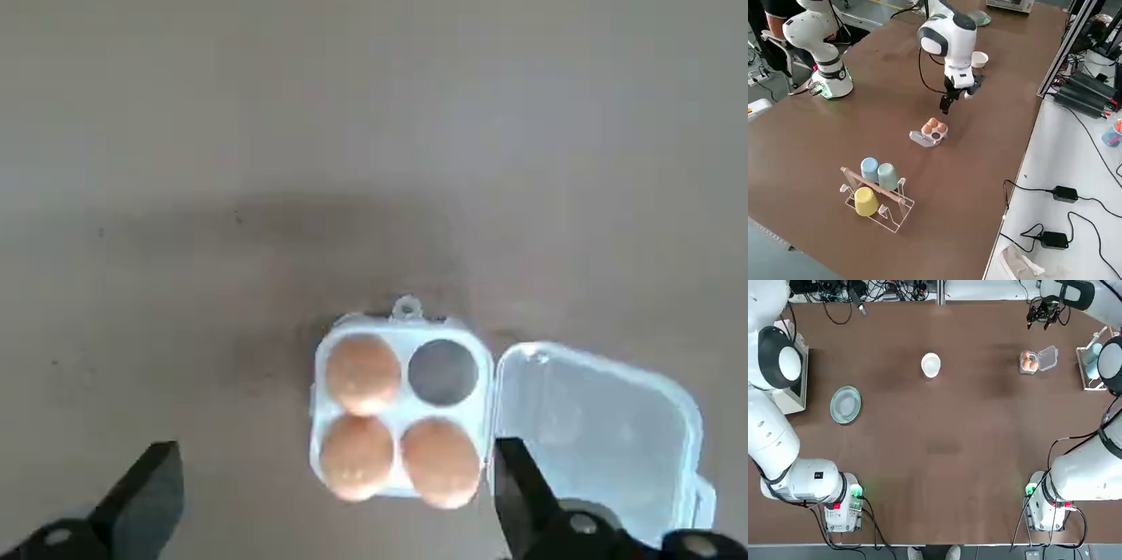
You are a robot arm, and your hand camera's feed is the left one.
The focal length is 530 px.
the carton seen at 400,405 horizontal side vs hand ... right
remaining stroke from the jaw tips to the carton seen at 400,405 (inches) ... 5.9
